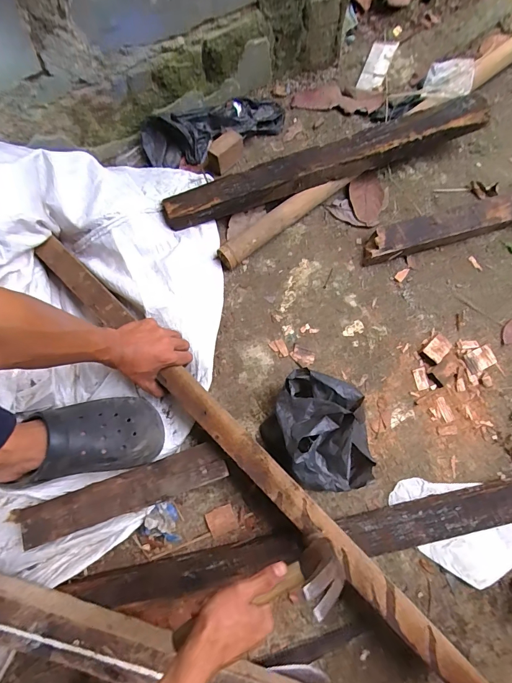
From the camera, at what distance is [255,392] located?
2.217ft

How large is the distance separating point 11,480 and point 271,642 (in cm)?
47.2

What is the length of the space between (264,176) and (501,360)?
0.579 meters

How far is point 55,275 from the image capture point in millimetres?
636

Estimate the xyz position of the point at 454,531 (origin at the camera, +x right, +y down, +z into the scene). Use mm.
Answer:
(320, 306, 589)

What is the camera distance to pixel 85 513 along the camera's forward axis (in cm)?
55.7

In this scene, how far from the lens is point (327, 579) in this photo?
1.298 ft

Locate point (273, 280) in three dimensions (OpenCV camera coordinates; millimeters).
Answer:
(34, -123, 737)

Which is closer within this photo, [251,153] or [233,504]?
[233,504]

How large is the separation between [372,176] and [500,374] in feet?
1.583

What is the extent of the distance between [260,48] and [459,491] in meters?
0.945

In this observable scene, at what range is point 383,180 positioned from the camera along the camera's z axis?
79.8cm

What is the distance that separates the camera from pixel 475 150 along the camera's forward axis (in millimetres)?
835

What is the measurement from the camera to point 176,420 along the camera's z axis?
641 mm

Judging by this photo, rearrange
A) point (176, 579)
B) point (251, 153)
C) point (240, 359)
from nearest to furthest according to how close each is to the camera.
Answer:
1. point (176, 579)
2. point (240, 359)
3. point (251, 153)

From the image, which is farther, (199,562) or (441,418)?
(441,418)

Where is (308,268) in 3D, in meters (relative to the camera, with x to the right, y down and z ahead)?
(0.109, -0.150, 0.749)

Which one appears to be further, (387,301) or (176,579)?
(387,301)

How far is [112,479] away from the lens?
0.571 meters

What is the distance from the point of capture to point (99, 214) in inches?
24.82

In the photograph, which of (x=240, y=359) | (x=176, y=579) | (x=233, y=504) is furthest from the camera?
(x=240, y=359)

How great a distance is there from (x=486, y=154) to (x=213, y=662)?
1.049 metres

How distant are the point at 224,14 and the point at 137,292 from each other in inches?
22.78
